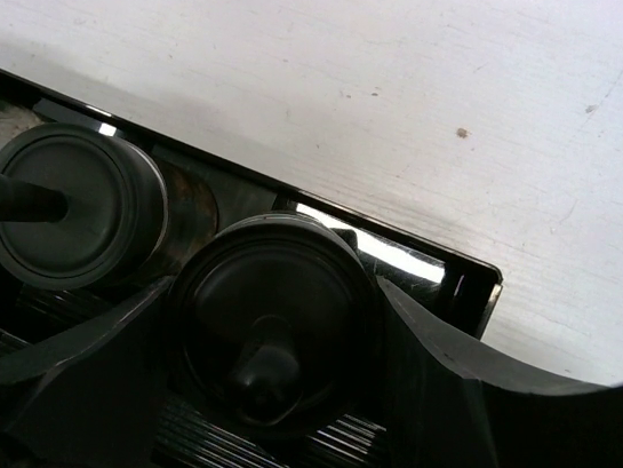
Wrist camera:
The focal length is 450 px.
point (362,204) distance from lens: 26.5 cm
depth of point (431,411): 8.5 cm
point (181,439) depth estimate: 25.8 cm
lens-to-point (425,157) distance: 26.4 cm
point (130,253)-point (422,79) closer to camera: Point (130,253)
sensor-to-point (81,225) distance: 15.5 cm
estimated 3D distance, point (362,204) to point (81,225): 15.7 cm
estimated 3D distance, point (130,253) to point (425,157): 17.5 cm
